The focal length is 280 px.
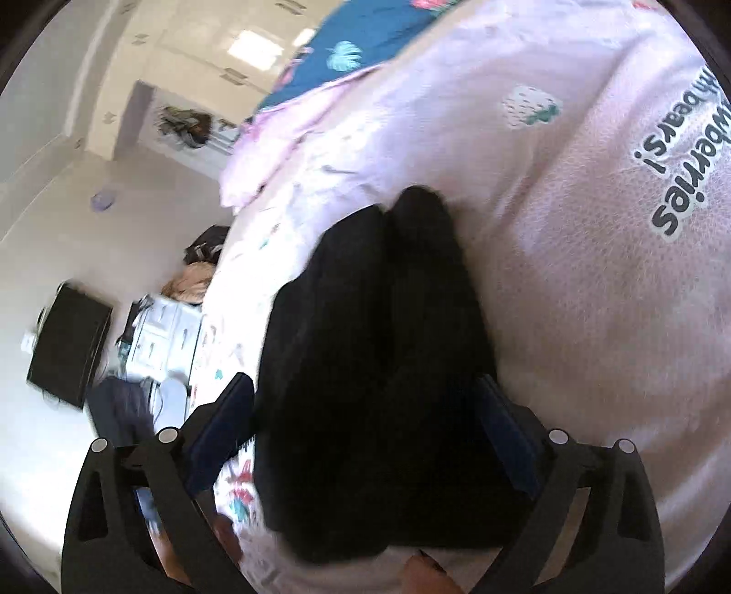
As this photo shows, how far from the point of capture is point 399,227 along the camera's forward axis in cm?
17.4

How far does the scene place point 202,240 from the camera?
2.098 metres

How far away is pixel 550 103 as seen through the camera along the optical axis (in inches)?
5.70

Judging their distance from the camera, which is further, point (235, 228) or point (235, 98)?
point (235, 98)

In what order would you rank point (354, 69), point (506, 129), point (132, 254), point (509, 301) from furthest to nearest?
point (132, 254), point (354, 69), point (506, 129), point (509, 301)

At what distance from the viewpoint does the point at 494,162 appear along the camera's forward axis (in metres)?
0.178

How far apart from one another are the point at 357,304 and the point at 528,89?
0.808 ft

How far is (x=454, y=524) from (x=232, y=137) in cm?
335.7

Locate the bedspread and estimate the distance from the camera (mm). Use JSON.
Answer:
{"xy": [594, 274], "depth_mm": 104}

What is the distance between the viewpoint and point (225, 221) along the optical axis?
108.45 inches

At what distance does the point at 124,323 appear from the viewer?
149.1cm

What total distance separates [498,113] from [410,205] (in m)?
0.136

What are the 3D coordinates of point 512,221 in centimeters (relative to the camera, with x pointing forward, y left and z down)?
(14.8, -9.0, -4.8)

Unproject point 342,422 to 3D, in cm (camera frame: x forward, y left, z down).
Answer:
(11.6, 1.0, 5.4)

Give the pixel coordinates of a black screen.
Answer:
(68, 342)

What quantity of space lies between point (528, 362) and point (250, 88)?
273.6 cm

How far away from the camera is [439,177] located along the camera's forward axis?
0.224 metres

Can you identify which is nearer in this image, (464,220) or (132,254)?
(464,220)

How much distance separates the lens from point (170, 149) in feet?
7.920
